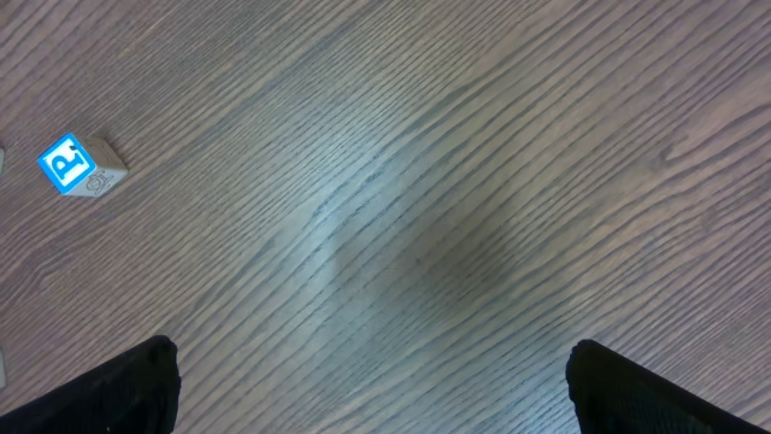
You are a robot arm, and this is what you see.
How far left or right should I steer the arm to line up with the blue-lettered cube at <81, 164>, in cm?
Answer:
About 19.4 cm to the left.
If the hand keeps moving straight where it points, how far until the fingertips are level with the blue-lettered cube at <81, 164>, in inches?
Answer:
6.5 in more.
